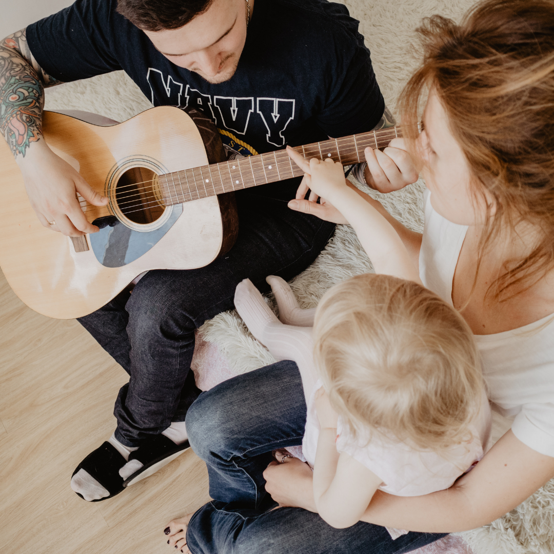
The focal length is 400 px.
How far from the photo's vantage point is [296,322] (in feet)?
3.45

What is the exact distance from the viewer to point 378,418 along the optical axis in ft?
1.79

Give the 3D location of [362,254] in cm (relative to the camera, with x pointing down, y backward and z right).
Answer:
(-6, -111, 24)

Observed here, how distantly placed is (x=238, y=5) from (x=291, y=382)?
2.56 ft

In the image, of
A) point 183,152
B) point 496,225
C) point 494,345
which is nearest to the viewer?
point 496,225

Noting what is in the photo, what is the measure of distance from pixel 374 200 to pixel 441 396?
495 mm

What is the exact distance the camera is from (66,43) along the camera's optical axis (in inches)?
37.4

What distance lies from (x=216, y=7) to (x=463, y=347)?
0.69m

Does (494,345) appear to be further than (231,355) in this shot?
No

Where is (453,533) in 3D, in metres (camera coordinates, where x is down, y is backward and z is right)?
(0.58, -0.90, 0.40)

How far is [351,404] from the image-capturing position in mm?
558

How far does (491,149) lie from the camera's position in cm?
44

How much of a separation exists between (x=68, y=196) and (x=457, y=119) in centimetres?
80

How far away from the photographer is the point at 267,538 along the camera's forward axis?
825 millimetres

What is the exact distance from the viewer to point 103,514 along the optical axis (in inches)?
47.9

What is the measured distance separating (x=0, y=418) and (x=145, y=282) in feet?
2.65

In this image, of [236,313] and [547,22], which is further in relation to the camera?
[236,313]

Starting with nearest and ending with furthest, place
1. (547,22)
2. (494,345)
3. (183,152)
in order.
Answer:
(547,22) < (494,345) < (183,152)

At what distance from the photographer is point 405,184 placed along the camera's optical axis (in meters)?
0.85

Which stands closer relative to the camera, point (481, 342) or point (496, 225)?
point (496, 225)

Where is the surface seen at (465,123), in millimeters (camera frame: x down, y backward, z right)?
(-173, -446, 212)

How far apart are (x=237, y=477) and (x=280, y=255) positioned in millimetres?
561

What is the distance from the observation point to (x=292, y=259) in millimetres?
1075
